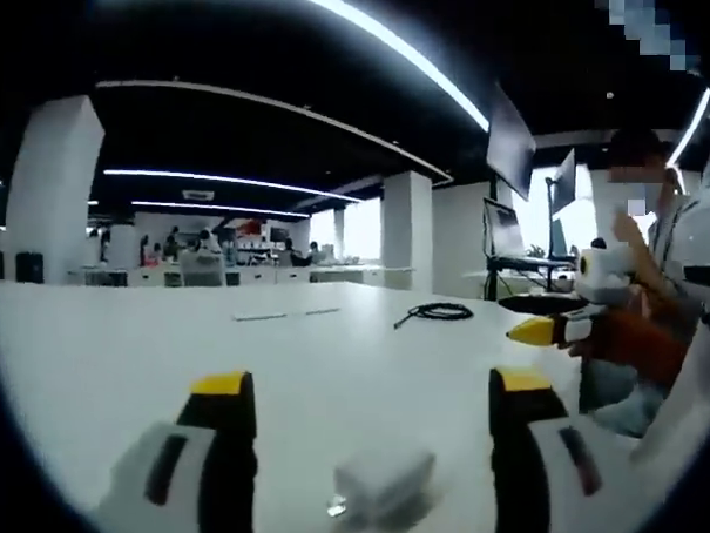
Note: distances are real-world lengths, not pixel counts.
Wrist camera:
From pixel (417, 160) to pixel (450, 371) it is 4.52m.
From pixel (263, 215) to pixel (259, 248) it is 1.17m.
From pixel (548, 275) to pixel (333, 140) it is 3.51m.
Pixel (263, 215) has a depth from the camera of 6.23m.
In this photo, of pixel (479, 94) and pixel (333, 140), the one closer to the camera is pixel (479, 94).
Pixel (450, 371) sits 0.28m from the camera.
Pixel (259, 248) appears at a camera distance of 5.55m.
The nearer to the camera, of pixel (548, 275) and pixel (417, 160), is pixel (548, 275).
